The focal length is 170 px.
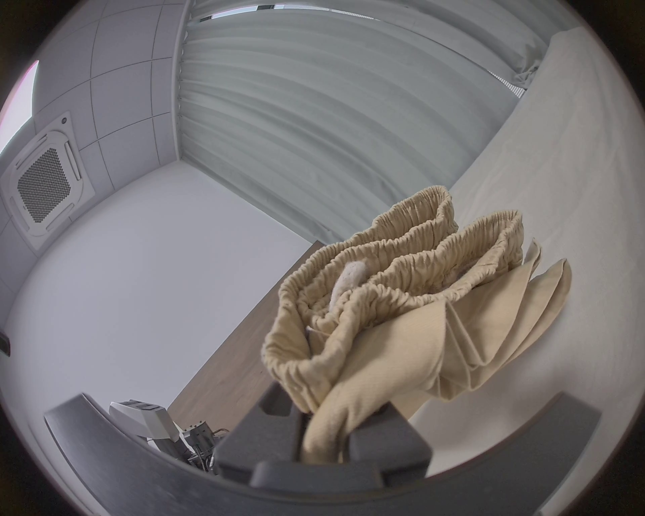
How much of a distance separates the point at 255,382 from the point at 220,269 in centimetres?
73.3

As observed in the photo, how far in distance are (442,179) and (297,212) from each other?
3.352 ft

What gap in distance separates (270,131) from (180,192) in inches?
45.08

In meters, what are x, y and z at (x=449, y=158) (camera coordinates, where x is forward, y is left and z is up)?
(0.665, -0.627, 0.493)

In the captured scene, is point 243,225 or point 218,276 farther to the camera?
point 243,225

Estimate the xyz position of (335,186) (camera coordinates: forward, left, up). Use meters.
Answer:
(1.077, -0.088, 0.464)

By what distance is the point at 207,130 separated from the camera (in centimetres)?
119.3

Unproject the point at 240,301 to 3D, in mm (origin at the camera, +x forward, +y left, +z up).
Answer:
(990, 499, -260)

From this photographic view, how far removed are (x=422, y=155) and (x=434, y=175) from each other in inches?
4.83

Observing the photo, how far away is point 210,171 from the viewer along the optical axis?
1.501 metres

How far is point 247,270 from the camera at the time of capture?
3.710 feet

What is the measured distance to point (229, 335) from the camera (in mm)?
837

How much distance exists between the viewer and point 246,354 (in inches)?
31.57

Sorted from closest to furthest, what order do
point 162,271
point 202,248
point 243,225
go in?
1. point 162,271
2. point 202,248
3. point 243,225

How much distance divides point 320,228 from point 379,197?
540mm

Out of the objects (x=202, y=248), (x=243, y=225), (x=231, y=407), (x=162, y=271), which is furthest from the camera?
(x=243, y=225)

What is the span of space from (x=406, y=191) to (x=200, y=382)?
1.489 metres

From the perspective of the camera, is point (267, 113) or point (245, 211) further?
point (245, 211)

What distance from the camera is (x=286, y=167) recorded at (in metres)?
1.143

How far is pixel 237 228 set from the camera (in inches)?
51.87

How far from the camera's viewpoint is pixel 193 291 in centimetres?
92.8

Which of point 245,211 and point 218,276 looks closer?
point 218,276

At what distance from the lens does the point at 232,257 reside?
3.803ft
